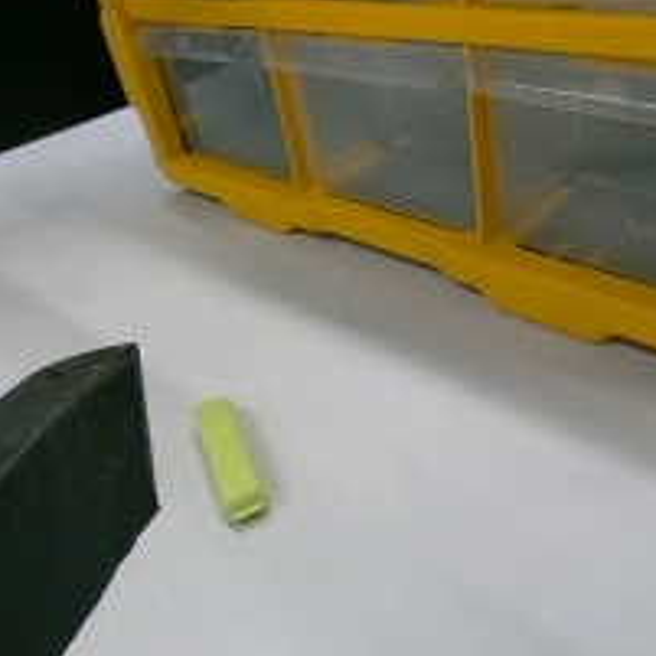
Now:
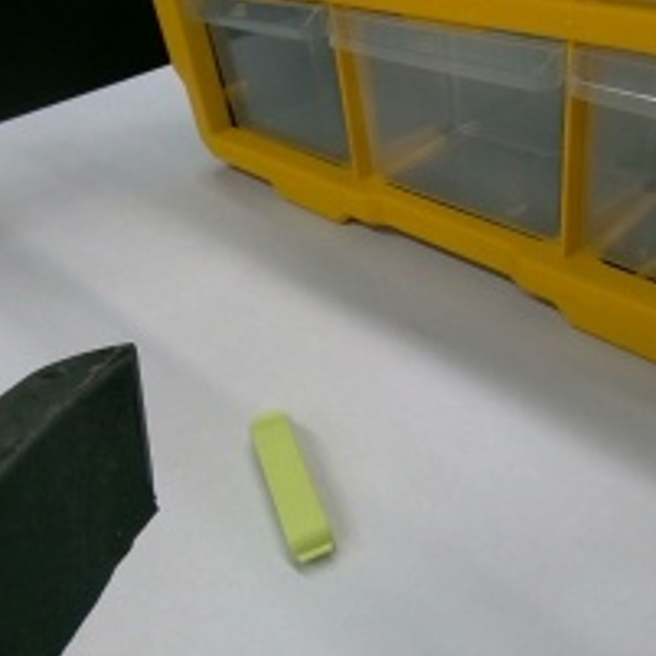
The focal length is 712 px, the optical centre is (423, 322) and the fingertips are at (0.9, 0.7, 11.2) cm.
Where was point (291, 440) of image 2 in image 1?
[230, 420]
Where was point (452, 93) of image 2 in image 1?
[386, 108]
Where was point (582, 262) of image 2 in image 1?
[499, 248]
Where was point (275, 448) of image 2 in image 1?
[215, 427]
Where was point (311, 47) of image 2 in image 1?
[253, 73]
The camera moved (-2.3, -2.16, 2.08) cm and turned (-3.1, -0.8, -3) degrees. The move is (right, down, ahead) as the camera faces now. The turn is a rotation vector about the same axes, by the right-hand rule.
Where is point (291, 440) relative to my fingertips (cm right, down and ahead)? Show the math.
In image 1: (230, 420)
Lens distortion: small
Without the rotation = (230, 420) rotated by (3.1, 0.8, 3) degrees = (238, 371)
Parallax in y = 371 - 440 = -69 px
Pixels from centre = 371 - 322 = 49 px
Depth = (focal length * move down - pixels from centre * move ahead) / parallax = (712 * (-2.16) - 49 * 2.08) / (-69) = (-1537.92 - 101.92) / (-69) = -1639.84 / (-69) = 23.8 cm
Right of the camera = (x - centre x) * depth / focal length = (291 - 423) * 23.8 / 712 = -4.4 cm
Down from the camera = (y - centre y) * depth / focal length = (440 - 322) * 23.8 / 712 = 3.9 cm
From the fingertips = (right, down, depth) - fingertips = (-4.4, 3.9, 23.8) - (0.9, 0.7, 11.2) = (-5.3, 3.2, 12.6) cm
Between the fingers? no
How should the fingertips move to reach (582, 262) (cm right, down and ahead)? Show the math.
In image 1: (499, 248)
Lens distortion: small
Without the rotation = (499, 248) rotated by (3.1, 0.8, 3) degrees = (514, 213)
Parallax in x = 514 - 582 = -68 px
Pixels from centre = 514 - 423 = 91 px
Depth = (focal length * move right - pixels from centre * move ahead) / parallax = (712 * (-2.3) - 91 * 2.08) / (-68) = (-1637.6 - 189.28) / (-68) = -1826.88 / (-68) = 26.9 cm
Right of the camera = (x - centre x) * depth / focal length = (582 - 423) * 26.9 / 712 = 6.0 cm
Down from the camera = (y - centre y) * depth / focal length = (262 - 322) * 26.9 / 712 = -2.3 cm
From the fingertips = (right, down, depth) - fingertips = (6.0, -2.3, 26.9) - (0.9, 0.7, 11.2) = (5.1, -3.0, 15.7) cm
Between the fingers? no
